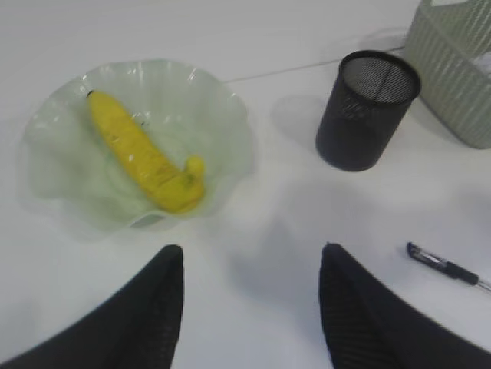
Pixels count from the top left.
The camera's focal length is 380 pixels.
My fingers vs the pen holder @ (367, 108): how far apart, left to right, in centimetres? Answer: Right 11.5 centimetres
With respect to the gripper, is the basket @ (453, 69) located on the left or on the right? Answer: Right
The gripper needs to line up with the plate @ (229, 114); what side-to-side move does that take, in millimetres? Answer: Left 22 millimetres
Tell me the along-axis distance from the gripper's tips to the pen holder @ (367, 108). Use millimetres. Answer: 268 millimetres
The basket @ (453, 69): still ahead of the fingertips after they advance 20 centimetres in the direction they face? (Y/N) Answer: Y
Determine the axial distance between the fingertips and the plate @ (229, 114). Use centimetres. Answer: 31.1 centimetres
